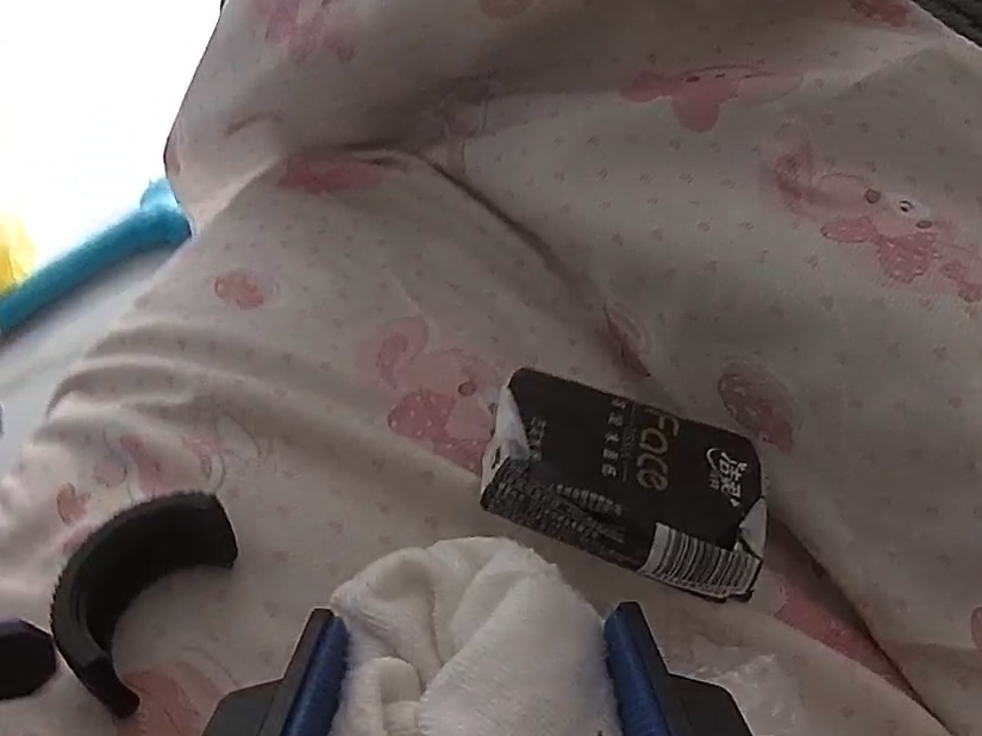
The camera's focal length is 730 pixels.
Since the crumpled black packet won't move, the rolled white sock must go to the right in the image to meet it.
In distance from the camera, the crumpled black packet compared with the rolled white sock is farther.
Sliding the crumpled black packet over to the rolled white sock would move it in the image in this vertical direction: down.
